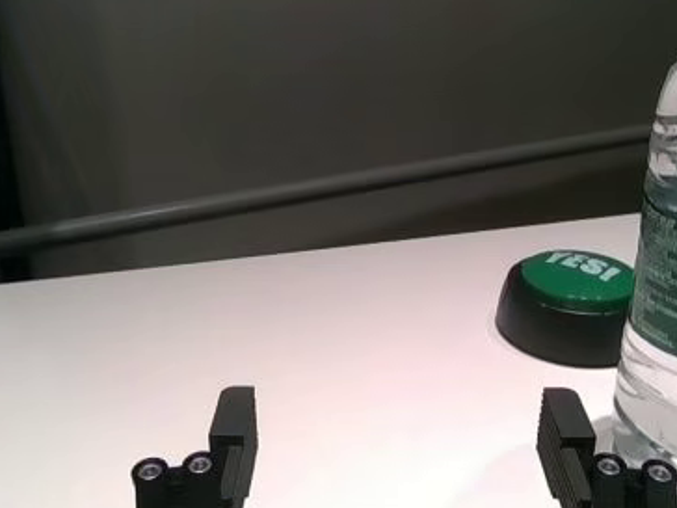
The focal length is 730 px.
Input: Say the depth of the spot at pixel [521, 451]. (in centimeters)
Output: 32.6 cm.
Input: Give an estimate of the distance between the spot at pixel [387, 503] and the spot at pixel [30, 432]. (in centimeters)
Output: 17.5 cm.
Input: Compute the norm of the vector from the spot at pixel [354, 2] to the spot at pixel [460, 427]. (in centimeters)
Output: 74.7 cm.
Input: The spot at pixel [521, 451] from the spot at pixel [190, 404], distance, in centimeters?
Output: 16.1 cm.
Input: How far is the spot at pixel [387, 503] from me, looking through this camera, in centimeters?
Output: 30.2 cm.
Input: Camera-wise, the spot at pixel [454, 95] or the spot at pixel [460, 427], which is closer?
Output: The spot at pixel [460, 427].
